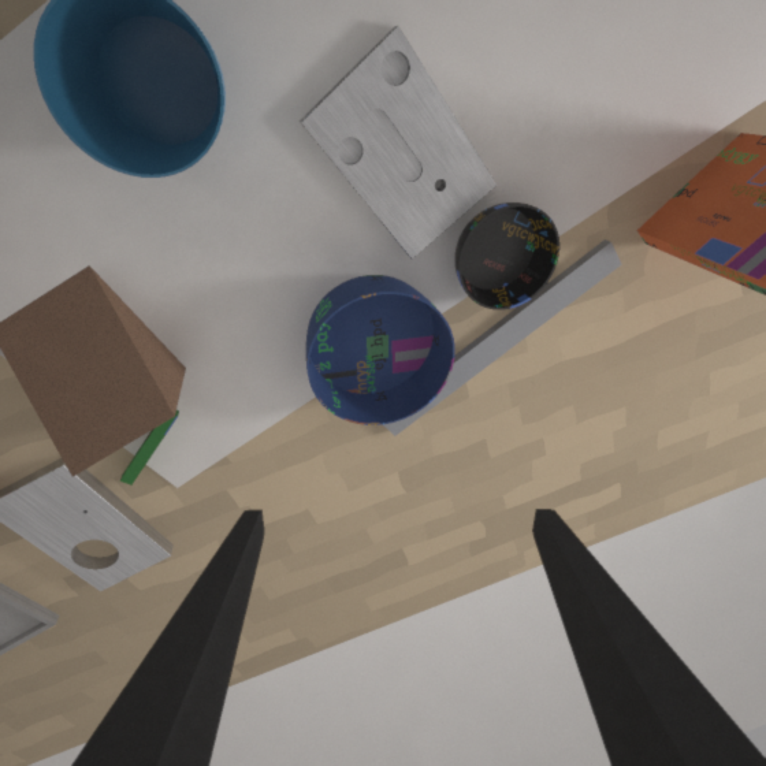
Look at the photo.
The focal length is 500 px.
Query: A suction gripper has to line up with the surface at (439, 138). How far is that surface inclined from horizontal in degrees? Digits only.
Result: 0
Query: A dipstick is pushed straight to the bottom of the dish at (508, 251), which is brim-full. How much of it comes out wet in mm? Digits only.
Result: 26
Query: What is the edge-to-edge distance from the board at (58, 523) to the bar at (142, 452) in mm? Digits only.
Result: 21
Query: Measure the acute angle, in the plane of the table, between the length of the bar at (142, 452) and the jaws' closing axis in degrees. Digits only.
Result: 52
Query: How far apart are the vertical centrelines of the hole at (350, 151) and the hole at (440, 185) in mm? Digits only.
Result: 71
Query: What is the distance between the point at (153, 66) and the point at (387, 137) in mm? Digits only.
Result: 151
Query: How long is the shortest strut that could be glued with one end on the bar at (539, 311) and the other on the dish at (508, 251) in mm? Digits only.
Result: 23
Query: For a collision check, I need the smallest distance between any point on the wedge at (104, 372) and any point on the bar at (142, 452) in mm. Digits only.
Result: 20
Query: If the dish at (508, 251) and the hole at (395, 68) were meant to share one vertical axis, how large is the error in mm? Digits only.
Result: 157
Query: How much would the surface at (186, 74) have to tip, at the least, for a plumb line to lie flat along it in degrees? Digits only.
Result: 90
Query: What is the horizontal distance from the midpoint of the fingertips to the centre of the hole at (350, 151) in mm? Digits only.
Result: 69
